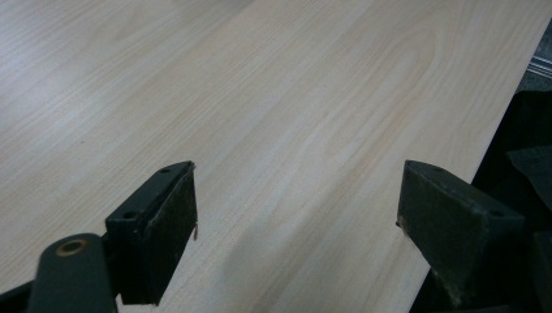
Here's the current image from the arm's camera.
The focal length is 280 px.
| point (409,202)/point (233,273) closer to camera | Point (409,202). |
| true distance point (409,202) to point (233,273) | 8.0 cm. |
| depth at point (490,68) | 17.7 cm. |
| point (468,39) depth (from camera) | 19.1 cm. |
| point (468,39) ↔ point (422,295) distance | 17.1 cm. |
| viewer distance to point (422,295) | 11.9 cm. |
| camera-to-point (336,16) distance | 20.9 cm. |
